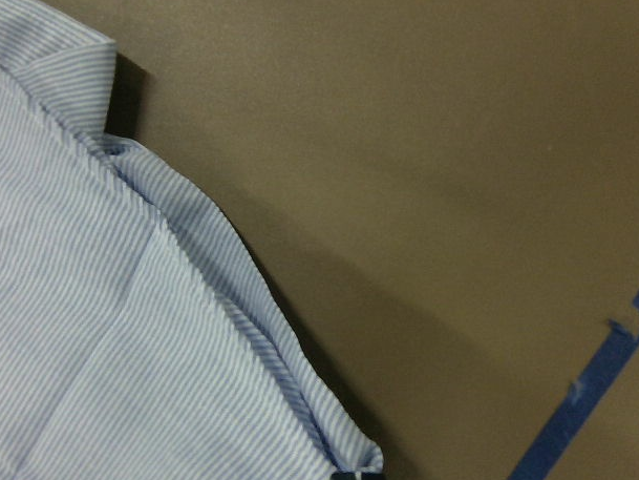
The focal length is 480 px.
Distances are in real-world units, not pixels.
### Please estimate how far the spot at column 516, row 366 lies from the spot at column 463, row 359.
~0.7 inches.

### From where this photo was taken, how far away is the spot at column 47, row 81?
~8.0 inches.

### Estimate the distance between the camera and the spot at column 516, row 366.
~6.9 inches.

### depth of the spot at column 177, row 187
~7.8 inches.

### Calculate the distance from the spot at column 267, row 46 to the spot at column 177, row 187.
~2.7 inches.

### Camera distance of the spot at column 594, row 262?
~6.8 inches.

